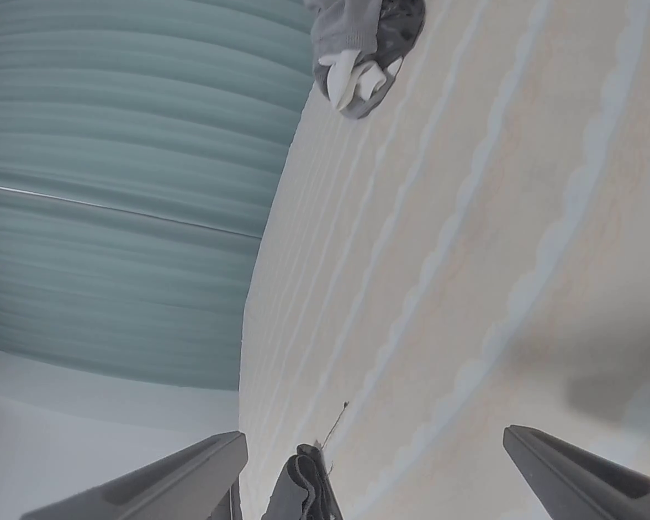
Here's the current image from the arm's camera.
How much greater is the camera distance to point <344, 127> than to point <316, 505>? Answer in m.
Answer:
0.240 m
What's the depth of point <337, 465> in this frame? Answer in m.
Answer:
0.253 m
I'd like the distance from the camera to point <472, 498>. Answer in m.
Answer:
0.107 m
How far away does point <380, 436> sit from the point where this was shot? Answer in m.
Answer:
0.199 m
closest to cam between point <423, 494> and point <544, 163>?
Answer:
point <544, 163>
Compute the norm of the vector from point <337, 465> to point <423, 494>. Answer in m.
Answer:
0.138 m
